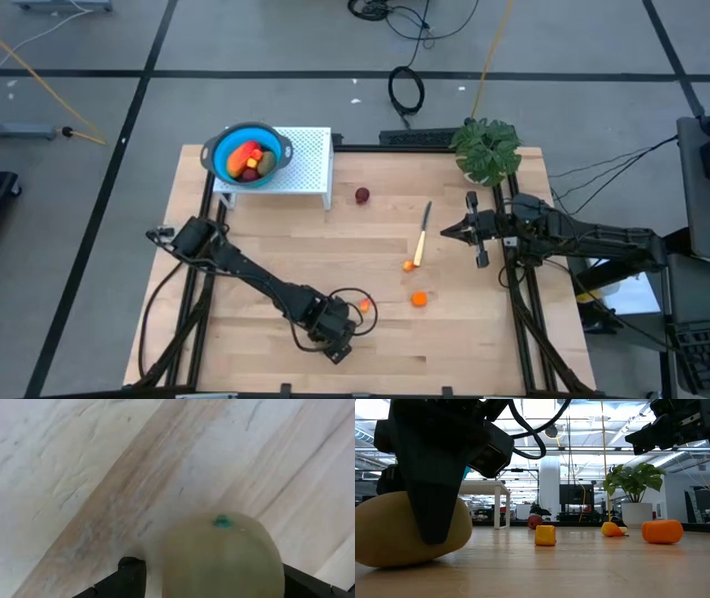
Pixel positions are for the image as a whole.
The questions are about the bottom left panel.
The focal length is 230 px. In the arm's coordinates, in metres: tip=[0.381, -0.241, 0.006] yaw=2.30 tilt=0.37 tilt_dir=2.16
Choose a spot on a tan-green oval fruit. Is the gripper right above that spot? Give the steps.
Tan-green oval fruit: pixel (224, 583)
Where the gripper would land: (201, 564)
Offset right in the picture ~ -0.008 m (as if seen from straight overhead; perspective puts the point's pixel right of the landing spot)
Offset up in the picture ~ 0.014 m (as if seen from straight overhead; perspective puts the point's pixel below the landing spot)
Picture right, in the arm's axes = (cos(yaw), sin(yaw)) = (cos(2.30), sin(2.30)) = (-0.666, 0.746)
Picture up, in the arm's axes = (-sin(yaw), cos(yaw)) = (-0.746, -0.666)
Move = offset right * picture right + offset up * picture up = -0.008 * (-0.666, 0.746) + 0.014 * (-0.746, -0.666) = (-0.005, -0.015) m
Goal = tip + move = (0.381, -0.241) + (-0.005, -0.015) = (0.376, -0.256) m
Length of the move = sqrt((-0.005)**2 + (-0.015)**2) = 0.016 m
Lined up (within 0.02 m)? 0.016 < 0.02, so yes
